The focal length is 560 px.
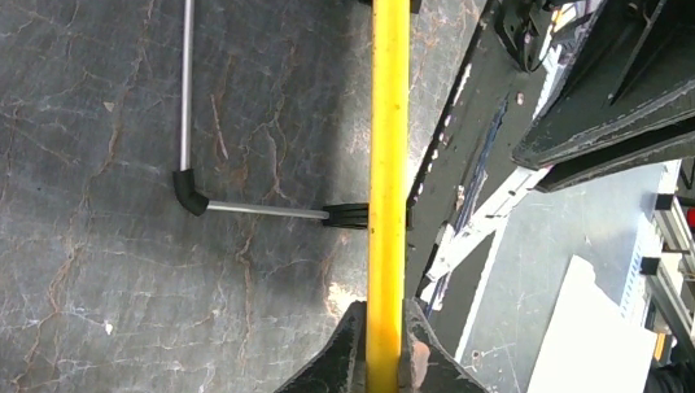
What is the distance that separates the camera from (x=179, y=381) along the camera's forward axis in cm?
30.0

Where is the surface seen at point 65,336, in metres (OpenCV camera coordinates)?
(-0.129, 0.065, 0.262)

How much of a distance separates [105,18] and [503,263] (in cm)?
39.2

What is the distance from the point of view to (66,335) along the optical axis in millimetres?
263

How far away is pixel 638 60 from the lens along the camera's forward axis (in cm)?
20.2

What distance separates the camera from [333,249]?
1.242ft

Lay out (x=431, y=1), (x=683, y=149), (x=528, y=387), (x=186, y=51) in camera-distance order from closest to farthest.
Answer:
1. (x=683, y=149)
2. (x=186, y=51)
3. (x=431, y=1)
4. (x=528, y=387)

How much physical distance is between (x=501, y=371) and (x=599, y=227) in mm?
272

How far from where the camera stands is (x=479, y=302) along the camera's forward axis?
49.8 cm

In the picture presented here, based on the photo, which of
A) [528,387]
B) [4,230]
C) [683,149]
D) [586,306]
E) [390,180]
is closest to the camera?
[390,180]

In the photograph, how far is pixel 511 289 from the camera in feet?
1.77

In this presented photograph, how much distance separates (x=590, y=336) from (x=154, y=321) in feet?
1.83

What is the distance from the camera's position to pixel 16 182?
0.25m

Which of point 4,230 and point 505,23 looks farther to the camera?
point 505,23

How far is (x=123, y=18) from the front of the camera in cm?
28.4

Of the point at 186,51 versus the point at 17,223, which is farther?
the point at 186,51

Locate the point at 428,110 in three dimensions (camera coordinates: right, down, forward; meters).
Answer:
(0.066, -0.068, 0.452)

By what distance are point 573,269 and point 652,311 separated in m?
0.33

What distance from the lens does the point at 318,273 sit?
0.37 m

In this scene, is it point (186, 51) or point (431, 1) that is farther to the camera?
point (431, 1)

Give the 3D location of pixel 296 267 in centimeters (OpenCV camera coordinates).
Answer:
(-3.2, 4.6, 35.6)

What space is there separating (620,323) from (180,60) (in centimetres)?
66.8

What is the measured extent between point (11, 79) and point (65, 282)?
0.09m
